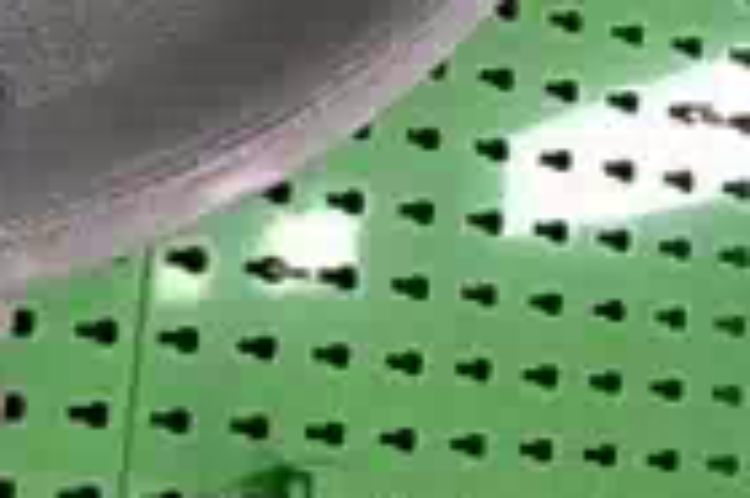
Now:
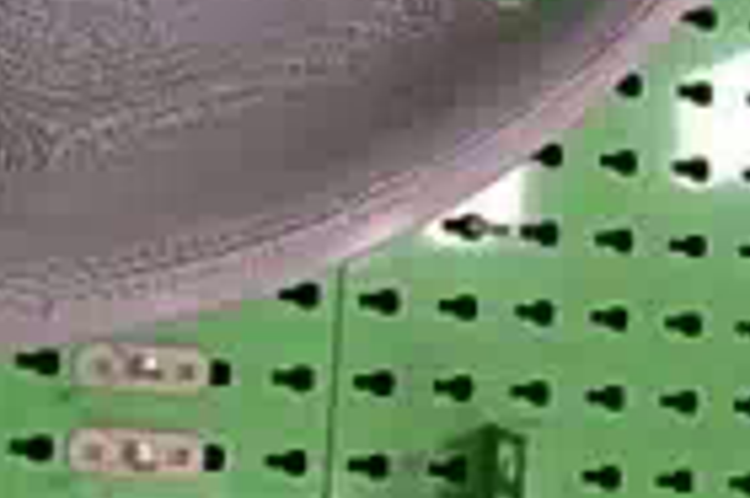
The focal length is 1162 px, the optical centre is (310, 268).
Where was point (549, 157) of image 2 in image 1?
[350, 204]
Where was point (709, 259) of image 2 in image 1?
[500, 308]
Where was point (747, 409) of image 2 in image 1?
[531, 453]
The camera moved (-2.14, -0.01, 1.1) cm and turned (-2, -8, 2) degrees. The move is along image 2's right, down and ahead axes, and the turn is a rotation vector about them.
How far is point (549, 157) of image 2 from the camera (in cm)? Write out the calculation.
Same point in image 1: (350, 204)
Lens distortion: small
Corrected for the turn = (350, 204) rotated by (2, 8, -2) degrees = (512, 158)
Parallax in x = 512 - 549 = -37 px
Pixels from centre = 512 - 310 = 202 px
Depth = (focal length * move right - pixels from centre * move ahead) / parallax = (1162 * (-2.14) - 202 * 1.1) / (-37) = (-2486.68 - 222.2) / (-37) = -2708.88 / (-37) = 73.2 cm
